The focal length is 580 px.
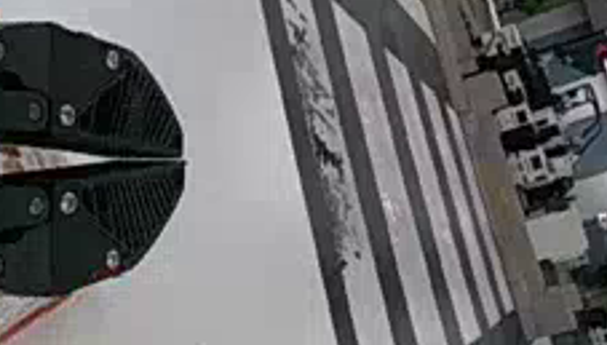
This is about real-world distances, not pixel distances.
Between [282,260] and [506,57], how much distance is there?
8735 mm

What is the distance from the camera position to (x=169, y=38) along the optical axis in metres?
0.514

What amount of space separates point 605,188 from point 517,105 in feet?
21.480

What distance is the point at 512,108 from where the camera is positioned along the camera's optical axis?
8843 millimetres

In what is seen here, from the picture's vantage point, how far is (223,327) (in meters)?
0.454

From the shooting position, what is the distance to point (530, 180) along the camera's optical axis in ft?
28.535

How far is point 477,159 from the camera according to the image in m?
6.754

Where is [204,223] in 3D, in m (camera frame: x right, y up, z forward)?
(-0.077, -0.040, 0.473)

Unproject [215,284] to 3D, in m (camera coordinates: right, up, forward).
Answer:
(-0.067, -0.087, 0.462)

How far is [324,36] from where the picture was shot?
3.204 m

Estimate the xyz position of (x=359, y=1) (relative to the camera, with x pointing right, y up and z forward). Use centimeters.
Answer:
(40.9, 123.1, 412.1)

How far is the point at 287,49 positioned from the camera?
2.694 meters

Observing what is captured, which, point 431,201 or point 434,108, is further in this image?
point 434,108

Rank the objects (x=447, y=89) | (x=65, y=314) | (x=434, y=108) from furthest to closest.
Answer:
(x=447, y=89) > (x=434, y=108) > (x=65, y=314)

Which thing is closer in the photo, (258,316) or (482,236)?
(258,316)

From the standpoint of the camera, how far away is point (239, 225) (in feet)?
1.690

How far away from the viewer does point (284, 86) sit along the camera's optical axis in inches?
100.70

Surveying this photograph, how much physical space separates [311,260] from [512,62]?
28.643 ft

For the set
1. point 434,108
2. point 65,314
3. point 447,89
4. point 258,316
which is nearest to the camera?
point 65,314

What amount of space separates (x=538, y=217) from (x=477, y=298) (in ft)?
13.325

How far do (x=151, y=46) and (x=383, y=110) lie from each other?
341.1cm

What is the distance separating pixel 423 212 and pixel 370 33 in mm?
1324

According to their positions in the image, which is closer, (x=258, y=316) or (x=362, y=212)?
(x=258, y=316)
